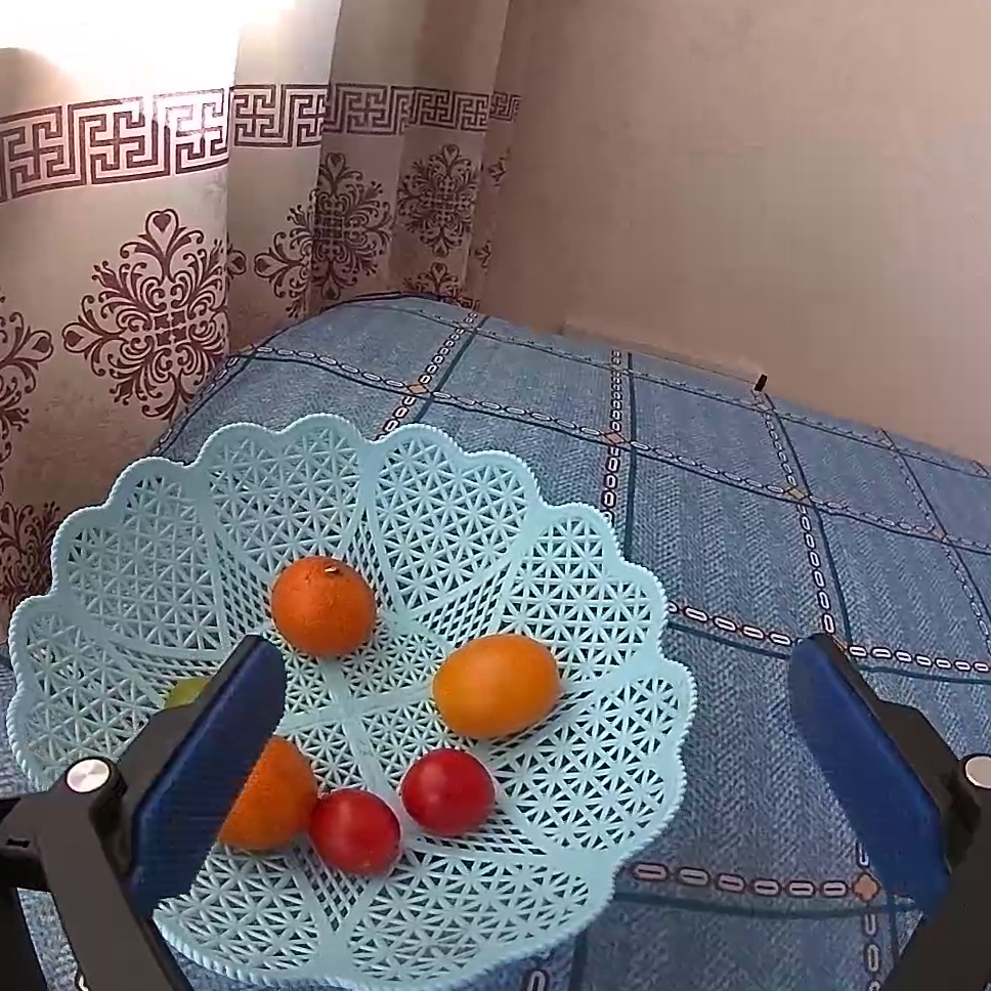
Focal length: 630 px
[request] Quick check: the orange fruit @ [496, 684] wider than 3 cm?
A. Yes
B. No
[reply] A
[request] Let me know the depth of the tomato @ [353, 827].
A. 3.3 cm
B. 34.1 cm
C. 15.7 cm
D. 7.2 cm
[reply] C
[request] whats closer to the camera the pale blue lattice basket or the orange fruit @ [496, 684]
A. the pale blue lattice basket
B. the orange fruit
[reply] B
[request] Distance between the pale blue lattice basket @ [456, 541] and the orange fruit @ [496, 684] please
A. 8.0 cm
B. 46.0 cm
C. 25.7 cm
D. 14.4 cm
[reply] A
